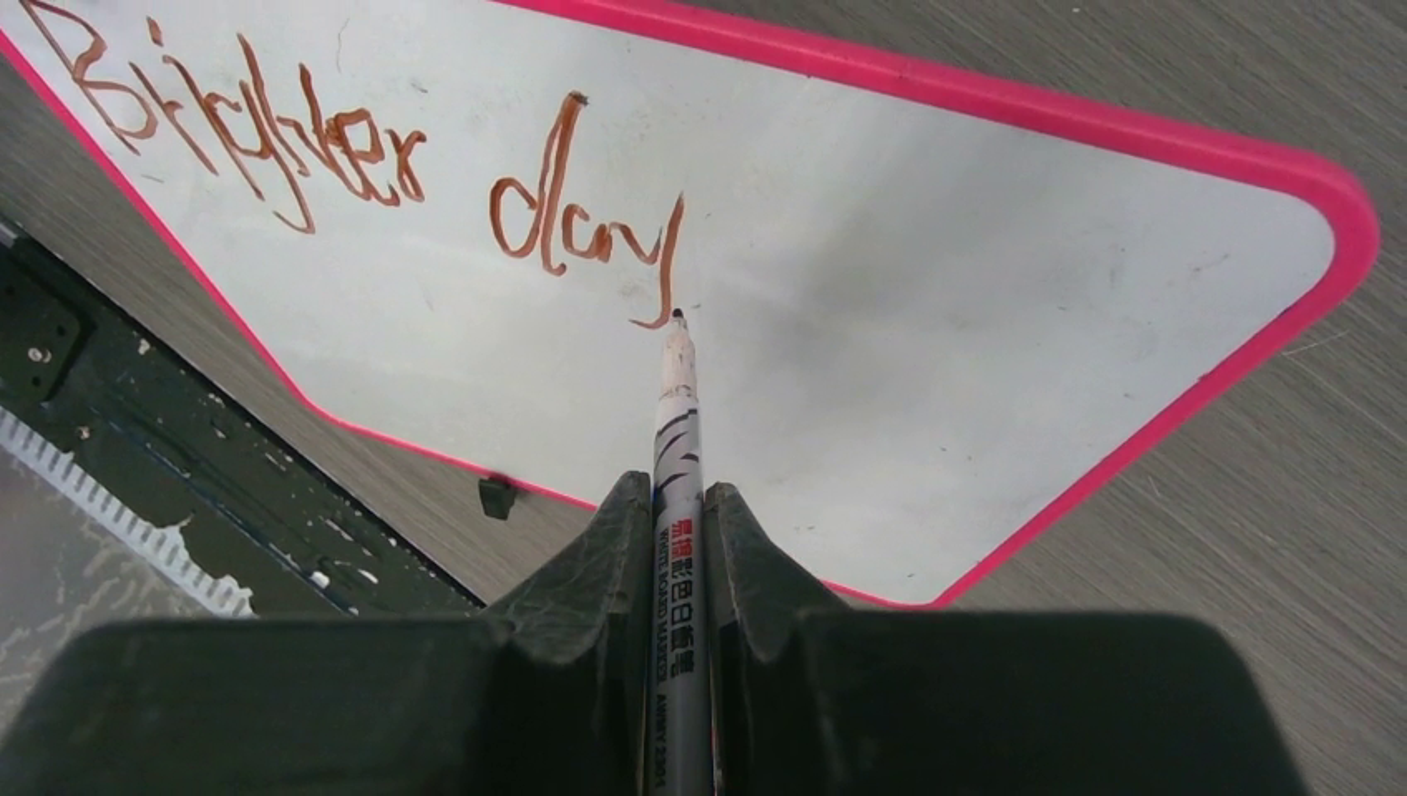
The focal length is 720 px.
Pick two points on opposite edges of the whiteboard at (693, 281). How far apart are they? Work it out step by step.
True size ≈ 34.6 cm
Edges: (78, 135), (1201, 403)
Apparent size = √((1201 - 78)² + (403 - 135)²) = 1155 px
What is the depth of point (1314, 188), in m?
0.12
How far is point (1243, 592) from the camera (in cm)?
36.0
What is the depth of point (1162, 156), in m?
0.13
